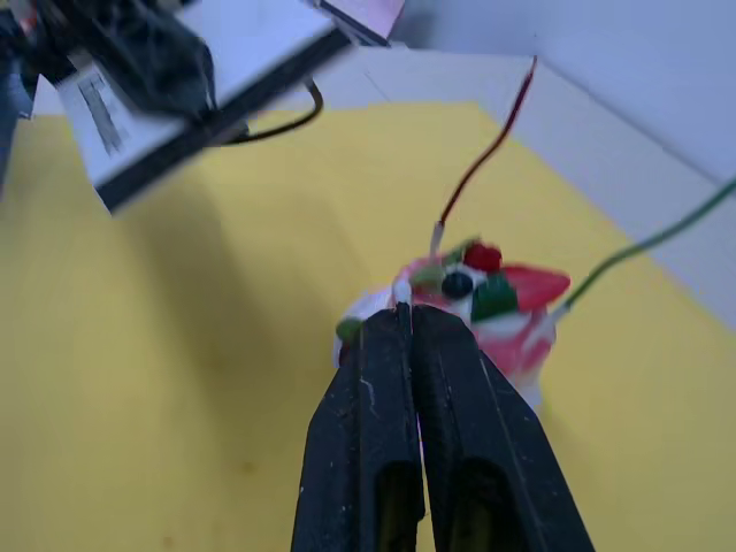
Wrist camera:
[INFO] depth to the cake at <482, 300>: 19.3 cm.
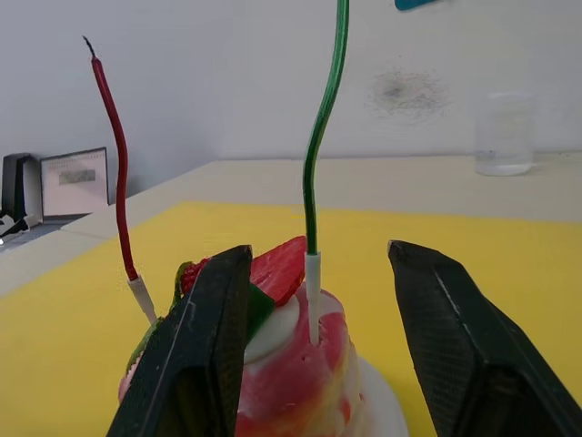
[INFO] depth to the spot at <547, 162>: 44.3 cm.
